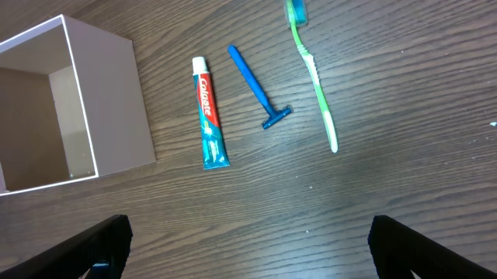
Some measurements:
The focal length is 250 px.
> In an image editor, if I drag the toothpaste tube horizontally until it overlaps the gripper, which direction, left or right, do I drag?
right
> In the camera image, does the toothpaste tube fail to be on the gripper's left?
no
